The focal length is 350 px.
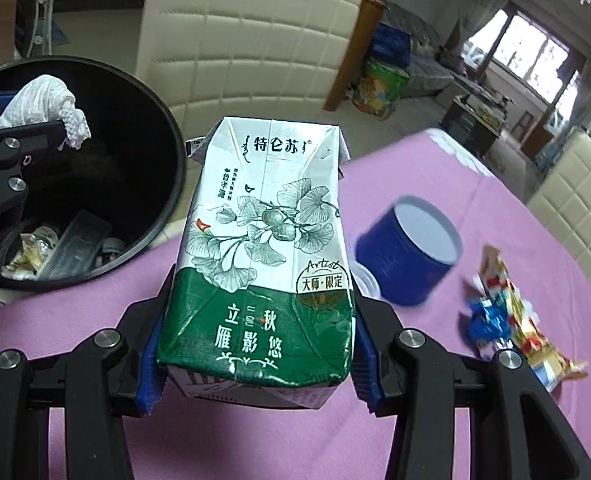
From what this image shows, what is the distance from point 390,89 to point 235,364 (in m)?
2.809

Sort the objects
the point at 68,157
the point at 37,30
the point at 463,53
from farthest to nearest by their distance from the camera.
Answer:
1. the point at 463,53
2. the point at 37,30
3. the point at 68,157

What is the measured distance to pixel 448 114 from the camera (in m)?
2.945

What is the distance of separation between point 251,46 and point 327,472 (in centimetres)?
49.0

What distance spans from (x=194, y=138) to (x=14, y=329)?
401mm

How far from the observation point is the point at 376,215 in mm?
329

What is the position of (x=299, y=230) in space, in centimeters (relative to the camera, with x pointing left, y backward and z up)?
(-0.1, -10.6, 0.3)

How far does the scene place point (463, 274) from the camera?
32.6cm

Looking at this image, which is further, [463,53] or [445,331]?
[463,53]

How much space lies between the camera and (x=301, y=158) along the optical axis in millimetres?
123

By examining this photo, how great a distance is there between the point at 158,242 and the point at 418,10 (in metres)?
5.161

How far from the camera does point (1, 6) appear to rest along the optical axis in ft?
2.020

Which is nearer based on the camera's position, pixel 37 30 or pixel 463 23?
pixel 37 30

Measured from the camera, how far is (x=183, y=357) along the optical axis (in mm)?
76

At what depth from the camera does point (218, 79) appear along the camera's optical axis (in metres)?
0.430

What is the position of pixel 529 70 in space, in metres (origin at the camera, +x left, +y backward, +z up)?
(-3.835, -4.067, 2.479)

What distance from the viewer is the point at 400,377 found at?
0.074 metres

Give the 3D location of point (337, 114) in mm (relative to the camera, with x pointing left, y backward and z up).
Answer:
(-314, -2358, 889)

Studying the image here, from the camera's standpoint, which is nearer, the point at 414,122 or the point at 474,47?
the point at 414,122

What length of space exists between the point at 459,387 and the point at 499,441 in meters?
0.019

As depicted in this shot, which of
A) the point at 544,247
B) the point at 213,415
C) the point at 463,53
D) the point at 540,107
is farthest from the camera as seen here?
the point at 463,53

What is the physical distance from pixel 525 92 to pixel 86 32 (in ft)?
19.277

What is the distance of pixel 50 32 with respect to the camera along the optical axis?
3.573 feet
